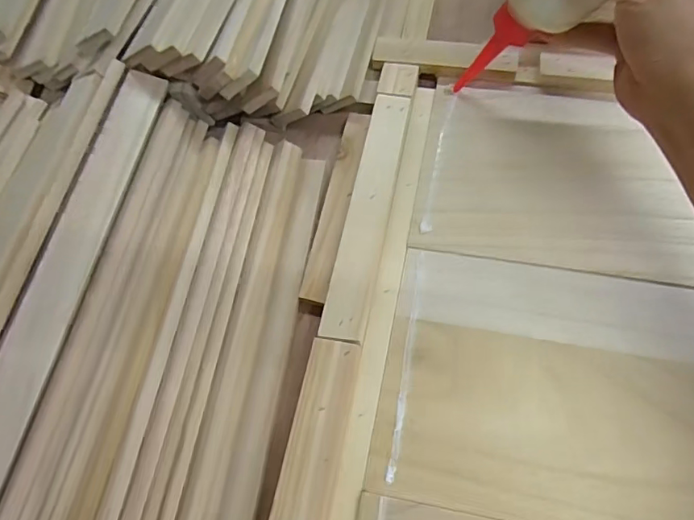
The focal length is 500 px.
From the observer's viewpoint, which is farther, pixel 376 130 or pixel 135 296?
pixel 376 130

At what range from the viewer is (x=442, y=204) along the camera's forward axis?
343 millimetres

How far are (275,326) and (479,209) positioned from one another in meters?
0.159

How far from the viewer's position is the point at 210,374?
291 mm

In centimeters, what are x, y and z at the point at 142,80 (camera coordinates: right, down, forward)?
(-14.1, -12.4, 35.4)

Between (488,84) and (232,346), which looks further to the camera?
(488,84)

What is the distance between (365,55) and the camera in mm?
394

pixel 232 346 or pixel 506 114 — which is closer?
pixel 232 346

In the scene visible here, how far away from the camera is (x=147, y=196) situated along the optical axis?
13.01 inches

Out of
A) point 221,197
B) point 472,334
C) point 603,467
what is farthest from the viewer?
point 221,197

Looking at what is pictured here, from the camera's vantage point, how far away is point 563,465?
0.866 feet

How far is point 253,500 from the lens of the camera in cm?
27.7

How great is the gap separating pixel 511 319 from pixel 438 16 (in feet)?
0.915

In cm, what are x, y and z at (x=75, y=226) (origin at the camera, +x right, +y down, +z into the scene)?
(-16.1, -2.0, 30.7)

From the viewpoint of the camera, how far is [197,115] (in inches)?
14.79

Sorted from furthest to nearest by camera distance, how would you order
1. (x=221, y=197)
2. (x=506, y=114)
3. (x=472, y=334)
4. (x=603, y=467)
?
(x=506, y=114) > (x=221, y=197) > (x=472, y=334) > (x=603, y=467)

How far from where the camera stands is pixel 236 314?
0.305 metres

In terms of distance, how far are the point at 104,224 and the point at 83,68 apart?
0.446 ft

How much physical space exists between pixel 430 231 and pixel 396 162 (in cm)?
5.6

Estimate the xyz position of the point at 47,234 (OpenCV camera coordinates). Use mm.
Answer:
(-174, -15, 302)

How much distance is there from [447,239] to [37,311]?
247mm

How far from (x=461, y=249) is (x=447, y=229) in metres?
0.016

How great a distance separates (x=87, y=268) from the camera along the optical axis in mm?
301
